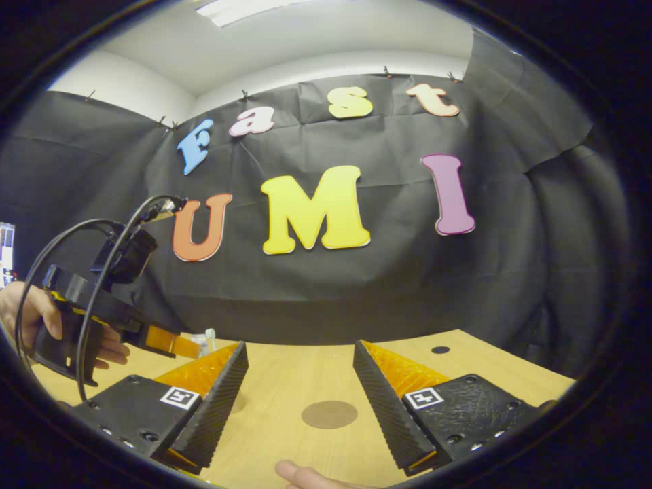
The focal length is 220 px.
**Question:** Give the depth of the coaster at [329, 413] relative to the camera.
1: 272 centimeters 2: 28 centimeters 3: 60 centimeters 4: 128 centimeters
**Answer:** 2

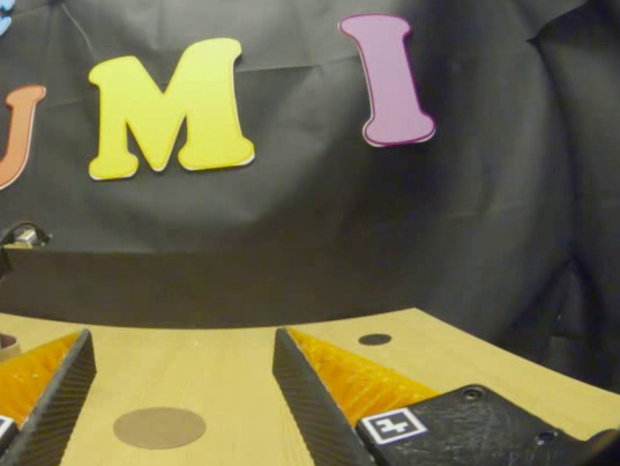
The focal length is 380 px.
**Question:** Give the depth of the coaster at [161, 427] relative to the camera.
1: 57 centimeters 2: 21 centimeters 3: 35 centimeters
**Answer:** 3

